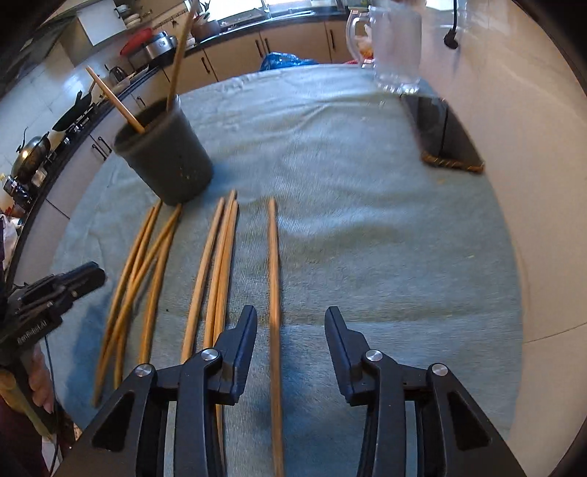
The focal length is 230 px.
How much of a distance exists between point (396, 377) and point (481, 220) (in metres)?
0.179

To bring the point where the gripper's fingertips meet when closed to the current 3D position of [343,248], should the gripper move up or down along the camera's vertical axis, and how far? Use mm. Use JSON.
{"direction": "up", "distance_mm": 40}

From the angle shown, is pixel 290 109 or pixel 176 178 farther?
pixel 290 109

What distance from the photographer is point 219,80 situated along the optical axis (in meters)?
1.099

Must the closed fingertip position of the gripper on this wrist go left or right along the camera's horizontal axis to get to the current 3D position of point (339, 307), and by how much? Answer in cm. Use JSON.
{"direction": "right", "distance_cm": 3.3}

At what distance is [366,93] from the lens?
0.265 m

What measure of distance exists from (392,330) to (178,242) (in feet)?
0.661

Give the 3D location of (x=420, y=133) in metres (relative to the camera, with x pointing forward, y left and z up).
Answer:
(0.201, -0.152, 0.139)

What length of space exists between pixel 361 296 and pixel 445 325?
0.222 feet

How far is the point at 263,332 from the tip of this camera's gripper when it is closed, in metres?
0.034

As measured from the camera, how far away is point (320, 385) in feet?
0.414

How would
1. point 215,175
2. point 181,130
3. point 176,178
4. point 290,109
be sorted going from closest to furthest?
point 181,130, point 176,178, point 215,175, point 290,109

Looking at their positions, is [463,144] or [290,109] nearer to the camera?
[463,144]

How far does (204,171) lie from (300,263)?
0.484 ft

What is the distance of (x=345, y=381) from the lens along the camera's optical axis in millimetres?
71

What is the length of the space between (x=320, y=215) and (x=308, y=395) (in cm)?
13.6

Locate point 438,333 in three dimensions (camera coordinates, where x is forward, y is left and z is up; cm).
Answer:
(12.3, -10.3, -5.5)

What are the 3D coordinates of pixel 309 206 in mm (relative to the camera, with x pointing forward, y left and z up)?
(189, -17, 40)

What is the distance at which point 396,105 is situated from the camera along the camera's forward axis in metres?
0.241

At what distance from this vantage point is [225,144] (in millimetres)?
260

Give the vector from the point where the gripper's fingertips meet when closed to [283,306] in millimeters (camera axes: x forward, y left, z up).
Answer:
(27, 5, -1)

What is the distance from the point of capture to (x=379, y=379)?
0.209 ft

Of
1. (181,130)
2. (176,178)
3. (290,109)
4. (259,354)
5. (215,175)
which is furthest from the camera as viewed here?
(290,109)

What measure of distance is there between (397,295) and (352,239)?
2.12 inches

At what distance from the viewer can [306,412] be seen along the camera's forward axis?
11.9 cm

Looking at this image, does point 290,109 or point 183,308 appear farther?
point 290,109

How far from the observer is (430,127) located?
0.663ft
